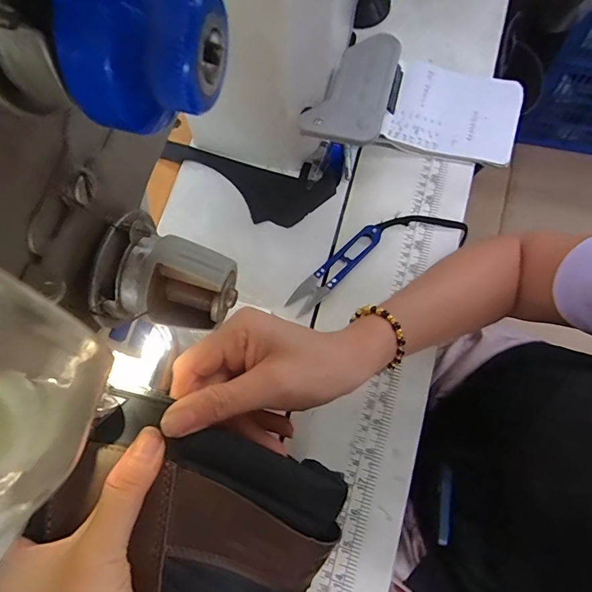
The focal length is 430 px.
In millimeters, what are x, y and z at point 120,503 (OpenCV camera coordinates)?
(-75, 88, 181)

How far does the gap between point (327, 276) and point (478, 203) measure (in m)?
1.314

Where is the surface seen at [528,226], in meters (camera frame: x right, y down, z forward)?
(0.862, -0.257, 1.584)

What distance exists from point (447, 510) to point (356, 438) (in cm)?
13.7

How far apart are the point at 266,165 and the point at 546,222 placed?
147.8 centimetres

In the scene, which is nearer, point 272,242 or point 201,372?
point 201,372

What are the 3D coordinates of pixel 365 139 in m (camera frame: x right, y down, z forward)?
(0.060, -0.134, 0.364)

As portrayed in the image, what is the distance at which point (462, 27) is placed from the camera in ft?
1.678

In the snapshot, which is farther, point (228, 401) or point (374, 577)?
point (374, 577)

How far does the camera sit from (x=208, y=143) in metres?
0.459

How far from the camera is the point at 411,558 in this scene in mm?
508

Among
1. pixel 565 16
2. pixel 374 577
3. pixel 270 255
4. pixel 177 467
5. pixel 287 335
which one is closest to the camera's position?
pixel 177 467

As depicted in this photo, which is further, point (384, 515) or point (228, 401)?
point (384, 515)

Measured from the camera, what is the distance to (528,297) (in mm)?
366

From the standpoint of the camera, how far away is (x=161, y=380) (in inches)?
8.99

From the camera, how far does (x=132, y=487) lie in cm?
18.8

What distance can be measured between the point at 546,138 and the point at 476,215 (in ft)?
1.103

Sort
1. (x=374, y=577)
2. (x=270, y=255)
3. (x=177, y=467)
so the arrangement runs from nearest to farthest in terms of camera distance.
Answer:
(x=177, y=467) → (x=374, y=577) → (x=270, y=255)

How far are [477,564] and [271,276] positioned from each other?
1.153ft

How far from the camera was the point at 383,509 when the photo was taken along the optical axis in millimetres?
364

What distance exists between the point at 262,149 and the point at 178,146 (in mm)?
101

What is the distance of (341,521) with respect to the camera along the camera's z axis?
14.45 inches

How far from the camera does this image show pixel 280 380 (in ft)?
0.721
